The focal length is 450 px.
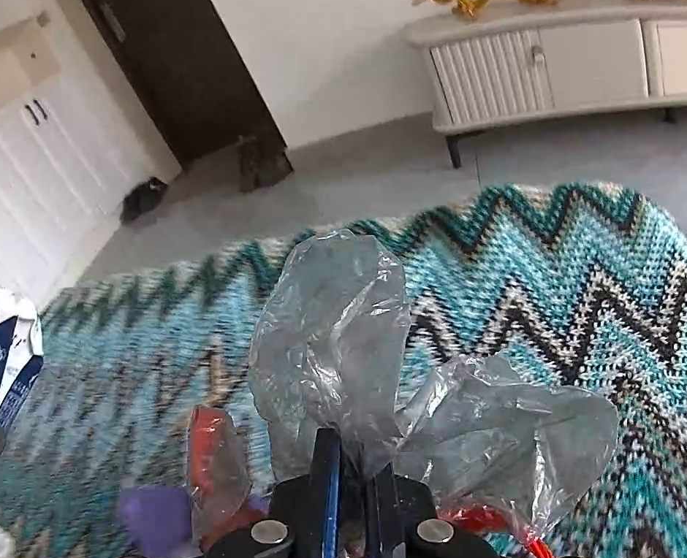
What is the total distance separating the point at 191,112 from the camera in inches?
91.11

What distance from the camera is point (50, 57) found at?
1.880 meters

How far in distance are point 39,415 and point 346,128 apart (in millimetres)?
1483

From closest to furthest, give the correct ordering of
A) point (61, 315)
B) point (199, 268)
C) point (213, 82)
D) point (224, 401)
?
point (224, 401), point (199, 268), point (61, 315), point (213, 82)

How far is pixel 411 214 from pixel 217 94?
2.261m

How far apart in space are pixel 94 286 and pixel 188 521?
343 mm

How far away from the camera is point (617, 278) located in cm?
18.3

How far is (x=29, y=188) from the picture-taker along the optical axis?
1737 mm

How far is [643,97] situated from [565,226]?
116.7 centimetres

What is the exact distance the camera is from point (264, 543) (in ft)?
0.221

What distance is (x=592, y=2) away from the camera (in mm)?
924

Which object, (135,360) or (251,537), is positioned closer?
(251,537)

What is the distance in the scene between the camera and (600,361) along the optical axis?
0.515 ft

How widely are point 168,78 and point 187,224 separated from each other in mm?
998

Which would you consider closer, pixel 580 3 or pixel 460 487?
pixel 460 487

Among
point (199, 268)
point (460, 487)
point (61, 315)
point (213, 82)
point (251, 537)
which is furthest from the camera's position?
point (213, 82)

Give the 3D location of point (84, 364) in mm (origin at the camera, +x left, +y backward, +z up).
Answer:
(210, -317, -63)

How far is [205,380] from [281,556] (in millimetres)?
190

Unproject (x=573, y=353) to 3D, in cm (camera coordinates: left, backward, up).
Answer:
(-9.4, -16.6, -2.9)

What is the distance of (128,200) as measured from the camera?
2.297m

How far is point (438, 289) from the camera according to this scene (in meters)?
0.223

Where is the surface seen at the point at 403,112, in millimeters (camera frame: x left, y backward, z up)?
(-203, -1489, 585)

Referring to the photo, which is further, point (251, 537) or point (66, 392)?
point (66, 392)
